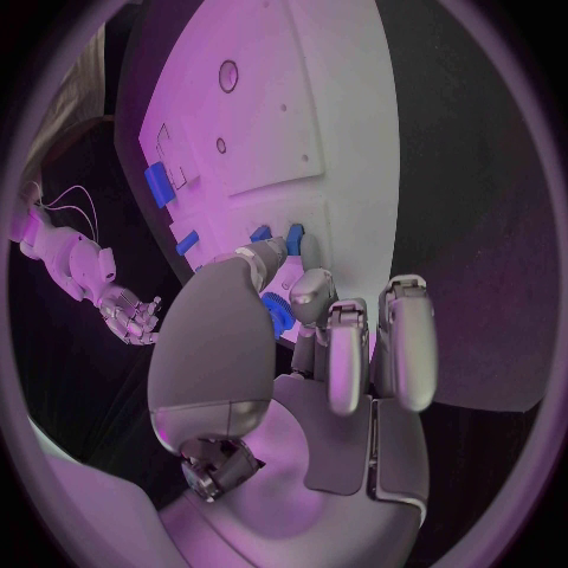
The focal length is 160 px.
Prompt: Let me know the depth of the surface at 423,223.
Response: About 8.7 cm.

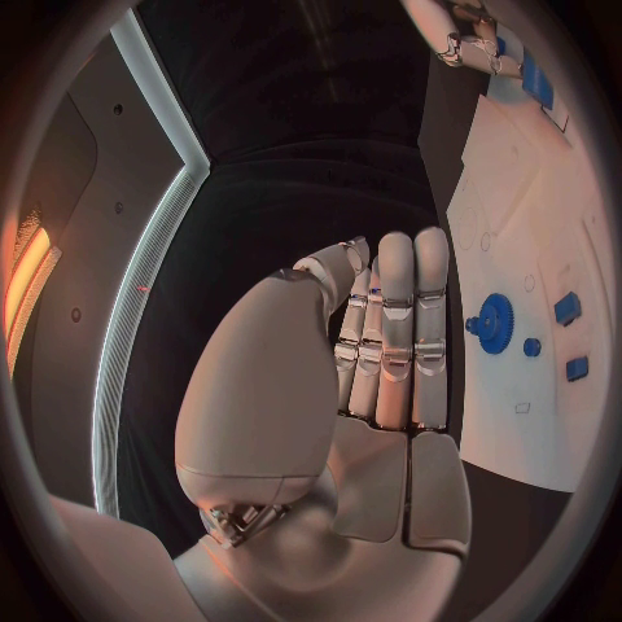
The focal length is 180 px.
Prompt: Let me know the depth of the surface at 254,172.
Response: About 104.4 cm.

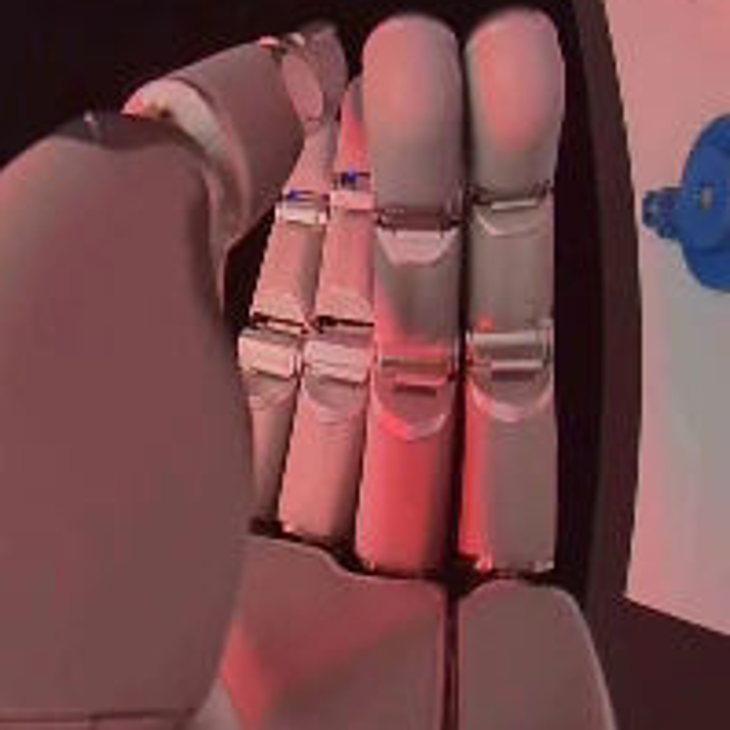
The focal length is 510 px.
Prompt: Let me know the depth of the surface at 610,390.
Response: About 32.5 cm.

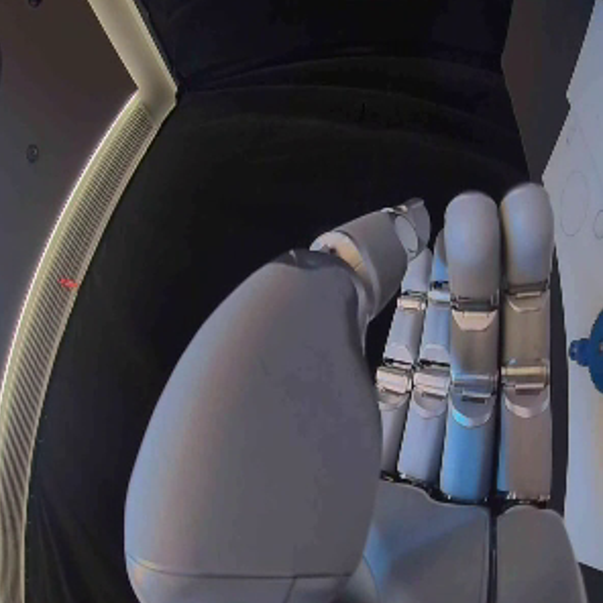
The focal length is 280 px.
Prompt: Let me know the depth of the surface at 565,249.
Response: About 21.8 cm.

